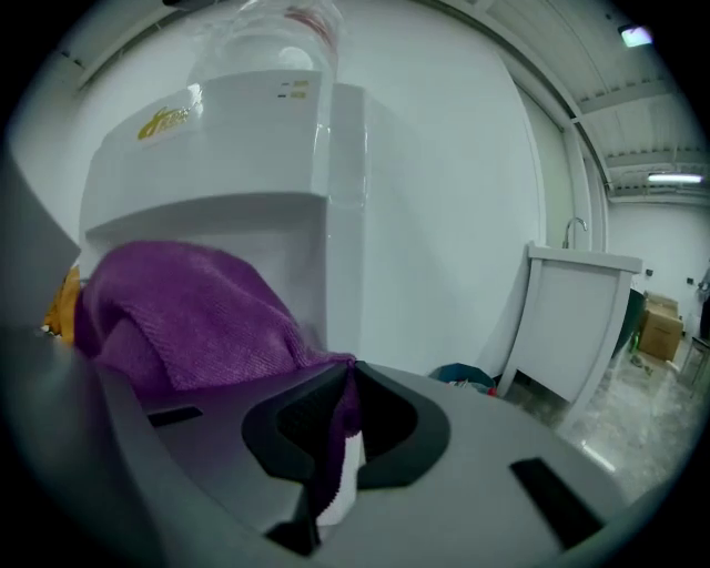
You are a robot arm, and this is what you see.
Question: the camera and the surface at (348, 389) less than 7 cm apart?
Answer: No

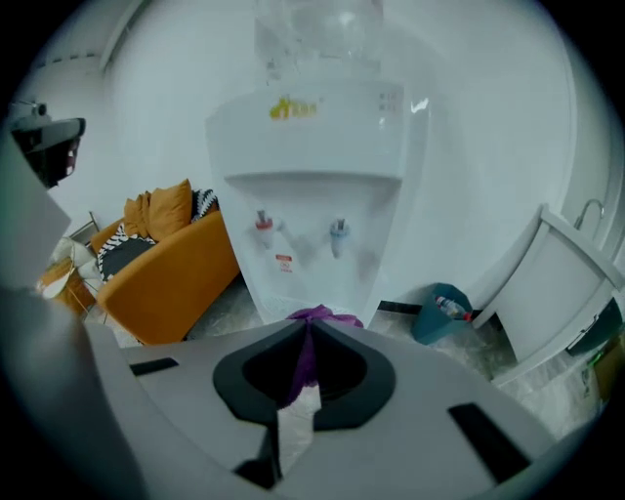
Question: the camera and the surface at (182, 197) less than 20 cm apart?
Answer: No

